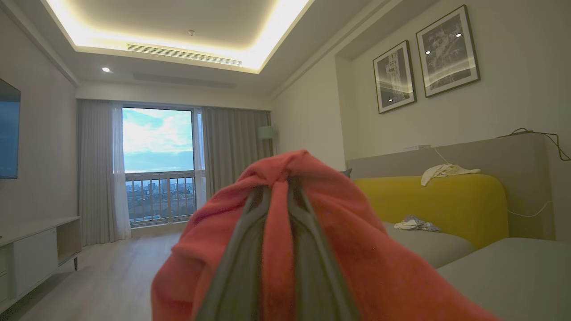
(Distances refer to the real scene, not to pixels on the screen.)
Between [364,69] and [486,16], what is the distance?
123.2 centimetres

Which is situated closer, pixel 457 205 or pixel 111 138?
pixel 457 205

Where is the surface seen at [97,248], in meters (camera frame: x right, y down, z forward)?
(-2.331, 1.194, 2.644)

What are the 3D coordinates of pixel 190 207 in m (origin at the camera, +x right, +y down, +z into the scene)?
(-1.563, 0.898, 3.657)

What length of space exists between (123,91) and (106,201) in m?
1.624

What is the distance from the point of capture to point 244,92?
404.1 cm

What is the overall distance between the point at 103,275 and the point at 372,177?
8.329 ft

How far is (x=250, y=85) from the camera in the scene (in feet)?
12.497

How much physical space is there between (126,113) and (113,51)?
1.113 m

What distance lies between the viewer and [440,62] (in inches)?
71.71

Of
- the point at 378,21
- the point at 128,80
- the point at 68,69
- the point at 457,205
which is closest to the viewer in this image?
the point at 457,205

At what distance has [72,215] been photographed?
2.731m

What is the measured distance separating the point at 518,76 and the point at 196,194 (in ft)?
13.231

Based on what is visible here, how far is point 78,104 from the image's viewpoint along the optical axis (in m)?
2.976

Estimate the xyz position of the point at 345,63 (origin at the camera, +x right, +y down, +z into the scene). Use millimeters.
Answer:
(783, -1158, 2786)

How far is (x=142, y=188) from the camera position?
3381 millimetres

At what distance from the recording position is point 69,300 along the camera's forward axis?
1361 millimetres

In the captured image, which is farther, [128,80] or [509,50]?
[128,80]

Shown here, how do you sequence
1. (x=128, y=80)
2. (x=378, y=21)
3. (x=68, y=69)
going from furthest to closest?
(x=128, y=80), (x=68, y=69), (x=378, y=21)

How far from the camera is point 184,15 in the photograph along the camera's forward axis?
2310 mm

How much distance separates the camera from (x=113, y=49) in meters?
2.558

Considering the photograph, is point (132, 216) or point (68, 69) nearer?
point (68, 69)

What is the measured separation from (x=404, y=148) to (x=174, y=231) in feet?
11.239
